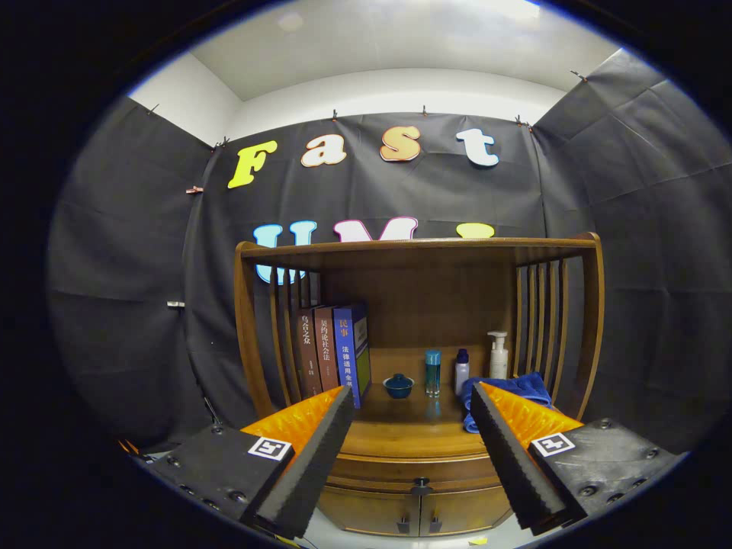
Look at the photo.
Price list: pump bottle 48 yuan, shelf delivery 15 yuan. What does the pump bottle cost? 48 yuan
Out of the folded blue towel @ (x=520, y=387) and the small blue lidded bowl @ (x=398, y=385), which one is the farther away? small blue lidded bowl
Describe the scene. Two gripper fingers with orange pads reach toward a wooden shelf unit holding books, bottles, a small lidded container and a blue towel. Black sheets hang on the walls behind it, with large colorful letters attached, including the word "Fast".
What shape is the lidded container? Round and bowl-like
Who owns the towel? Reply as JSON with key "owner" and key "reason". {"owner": null, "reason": "The photo can't show who owns the towel."}
